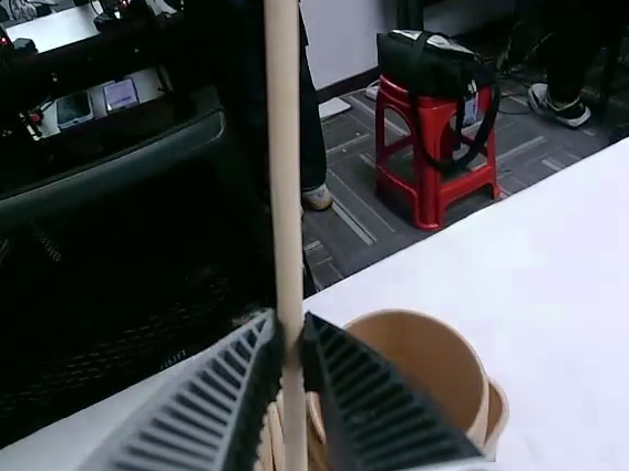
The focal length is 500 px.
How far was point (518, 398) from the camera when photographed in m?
0.364

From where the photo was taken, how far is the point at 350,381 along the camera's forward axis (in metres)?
0.105

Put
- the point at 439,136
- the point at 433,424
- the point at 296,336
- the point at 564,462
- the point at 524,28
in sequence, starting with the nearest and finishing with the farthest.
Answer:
the point at 433,424, the point at 296,336, the point at 564,462, the point at 439,136, the point at 524,28

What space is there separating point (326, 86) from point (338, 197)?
71.9 centimetres

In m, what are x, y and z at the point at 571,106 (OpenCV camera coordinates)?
(0.865, -0.434, 1.708)

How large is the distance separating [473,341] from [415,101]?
1036 millimetres

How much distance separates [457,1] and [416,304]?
2.057 metres

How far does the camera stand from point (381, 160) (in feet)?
5.205

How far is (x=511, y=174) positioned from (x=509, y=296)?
130.5cm

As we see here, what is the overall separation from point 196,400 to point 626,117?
197.2 centimetres

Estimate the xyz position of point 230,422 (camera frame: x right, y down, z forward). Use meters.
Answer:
(-0.015, 0.034, 0.093)

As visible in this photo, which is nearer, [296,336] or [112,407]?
[296,336]

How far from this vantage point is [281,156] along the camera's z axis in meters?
0.117

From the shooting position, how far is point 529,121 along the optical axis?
70.12 inches

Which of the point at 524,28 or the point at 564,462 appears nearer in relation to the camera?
the point at 564,462

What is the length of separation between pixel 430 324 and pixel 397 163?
148.8 cm

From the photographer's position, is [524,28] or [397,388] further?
[524,28]

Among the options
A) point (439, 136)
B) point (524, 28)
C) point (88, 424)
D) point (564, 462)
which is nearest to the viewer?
point (564, 462)

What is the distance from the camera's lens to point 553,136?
5.610 ft

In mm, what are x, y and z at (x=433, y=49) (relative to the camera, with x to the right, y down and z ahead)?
(304, -478, 1289)

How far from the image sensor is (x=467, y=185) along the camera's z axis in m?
1.472

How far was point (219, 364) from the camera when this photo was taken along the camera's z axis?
0.352ft

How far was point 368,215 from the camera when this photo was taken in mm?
1584
